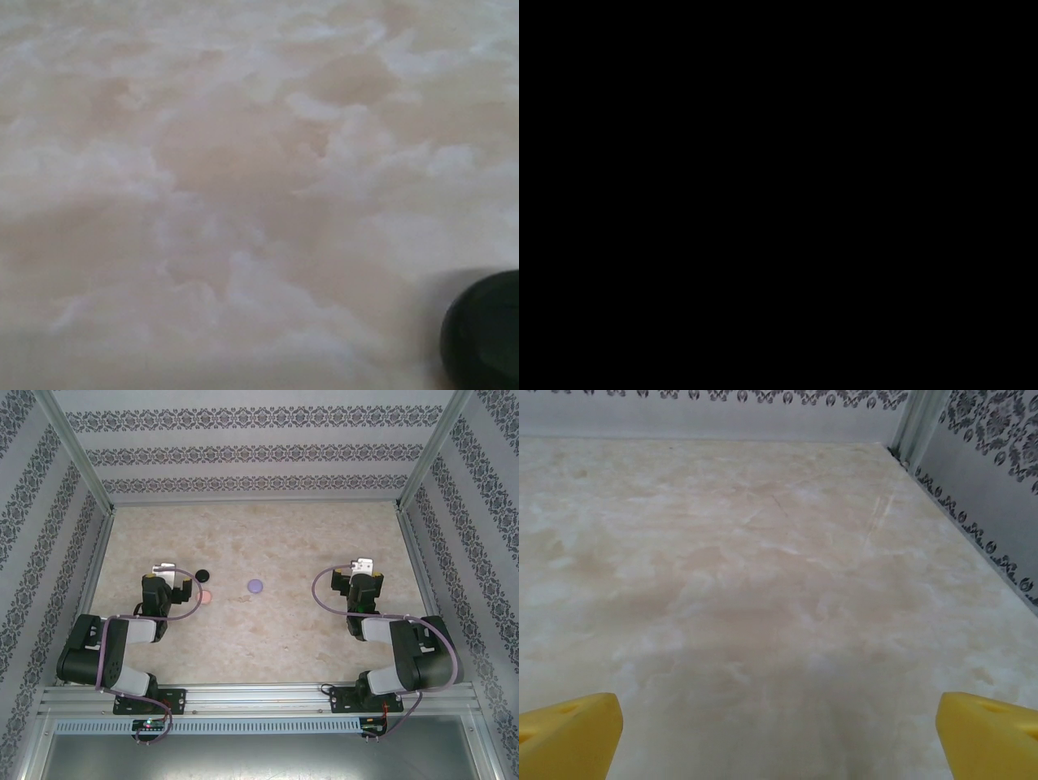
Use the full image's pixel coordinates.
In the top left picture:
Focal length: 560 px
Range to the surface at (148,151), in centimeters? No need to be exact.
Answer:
24 cm.
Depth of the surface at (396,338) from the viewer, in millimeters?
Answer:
175 mm.
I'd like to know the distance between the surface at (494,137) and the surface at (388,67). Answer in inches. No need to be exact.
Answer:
2 in.
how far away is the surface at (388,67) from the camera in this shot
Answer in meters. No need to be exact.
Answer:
0.27 m.
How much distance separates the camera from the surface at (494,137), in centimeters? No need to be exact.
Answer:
23 cm.
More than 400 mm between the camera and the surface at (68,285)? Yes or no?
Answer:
No.
